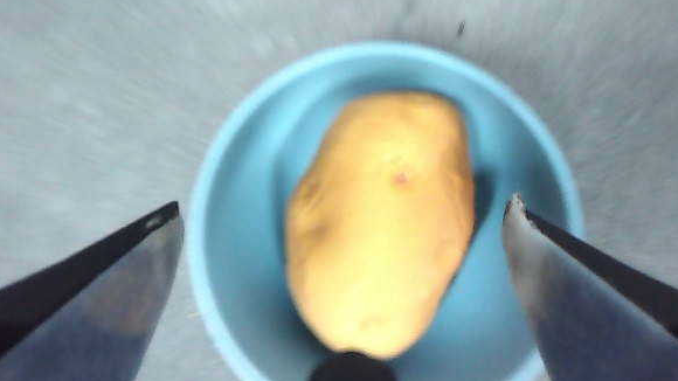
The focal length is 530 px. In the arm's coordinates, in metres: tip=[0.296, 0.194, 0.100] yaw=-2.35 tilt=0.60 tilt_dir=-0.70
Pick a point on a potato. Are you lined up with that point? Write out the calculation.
Potato: pixel (379, 223)
Spot straight below the gripper: (348, 220)
Offset right in the image ~ 0.009 m
Offset up in the image ~ -0.001 m
Image right, in the arm's axes = (cos(yaw), sin(yaw)) = (cos(-2.35), sin(-2.35)) = (-0.703, -0.711)
Image up, in the arm's axes = (-sin(yaw), cos(yaw)) = (0.711, -0.703)
Move = offset right * image right + offset up * image up = 0.009 * (-0.703, -0.711) + (-0.001) * (0.711, -0.703) = (-0.007, -0.006) m
Target = tip + move = (0.296, 0.194) + (-0.007, -0.006) = (0.289, 0.188) m
Distance to move = sqrt((-0.007)**2 + (-0.006)**2) = 0.009 m
Lined up (within 0.02 m)? 0.009 < 0.02, so yes
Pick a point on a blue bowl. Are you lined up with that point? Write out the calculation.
Blue bowl: pixel (478, 350)
Spot straight below the gripper: (348, 220)
Offset right in the image ~ 0.044 m
Offset up in the image ~ -0.043 m
Image right, in the arm's axes = (cos(yaw), sin(yaw)) = (cos(-2.35), sin(-2.35)) = (-0.703, -0.711)
Image up, in the arm's axes = (-sin(yaw), cos(yaw)) = (0.711, -0.703)
Move = offset right * image right + offset up * image up = 0.044 * (-0.703, -0.711) + (-0.043) * (0.711, -0.703) = (-0.062, -0.001) m
Target = tip + move = (0.296, 0.194) + (-0.062, -0.001) = (0.234, 0.193) m
Distance to move = sqrt((-0.062)**2 + (-0.001)**2) = 0.062 m
Lined up (within 0.02 m)? 0.062 >= 0.02, so no
